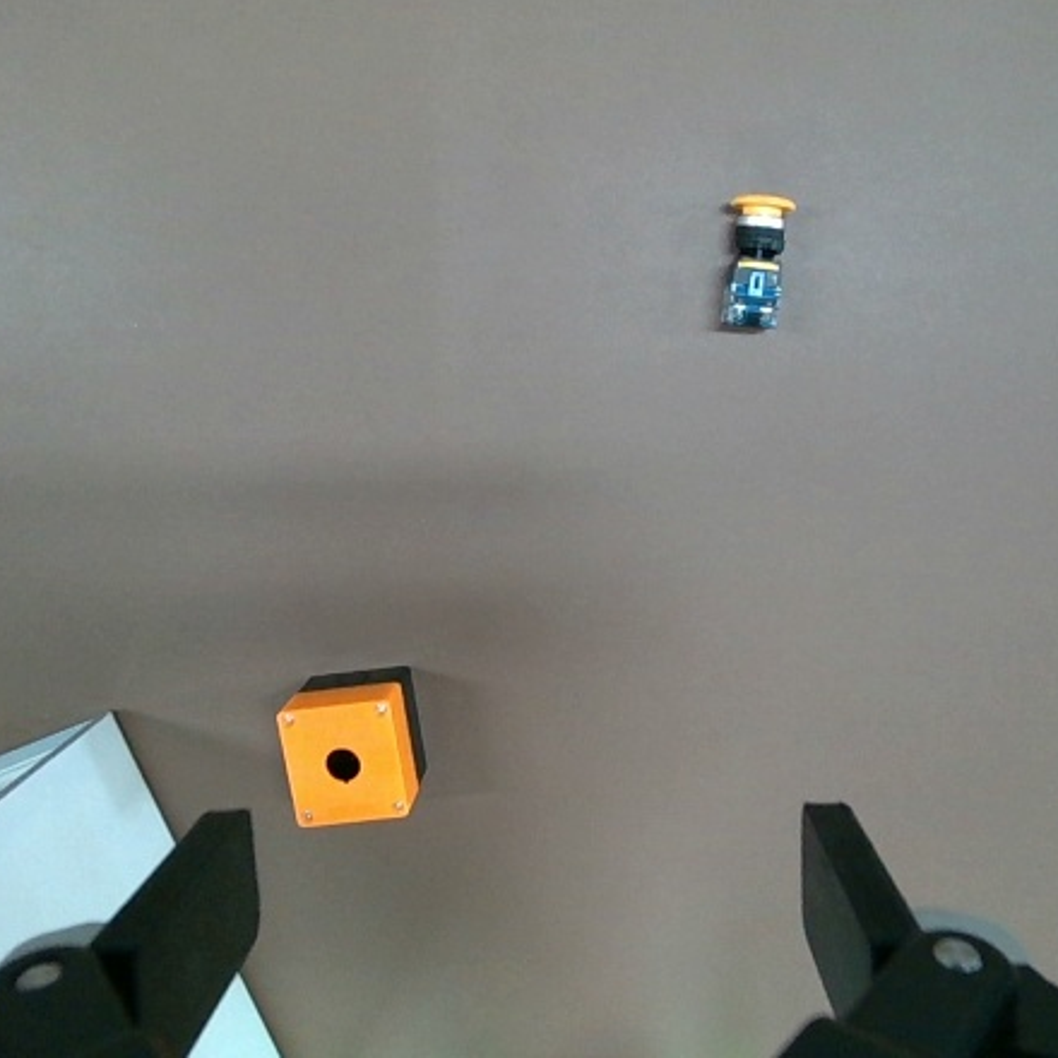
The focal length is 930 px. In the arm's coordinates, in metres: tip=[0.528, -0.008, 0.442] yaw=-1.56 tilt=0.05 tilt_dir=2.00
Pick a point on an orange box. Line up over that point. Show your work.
Orange box: pixel (352, 744)
Spot straight below the gripper: (600, 481)
Gap right in the image ≈ -0.155 m
Gap up in the image ≈ -0.154 m
Image right, in the arm's axes = (cos(yaw), sin(yaw)) = (cos(-1.56), sin(-1.56)) = (0.011, -1.000)
Image up, in the arm's axes = (-sin(yaw), cos(yaw)) = (1.000, 0.011)
Move = gap right × image right + gap up × image up = -0.155 × (0.011, -1.000) + (-0.154) × (1.000, 0.011) = (-0.156, 0.153) m
Goal = tip + move = (0.528, -0.008) + (-0.156, 0.153) = (0.372, 0.145) m
Length of the move = √((-0.156)² + 0.153²) = 0.219 m
Lined up before the move (within 0.02 m)? 0.219 ≥ 0.02, so no
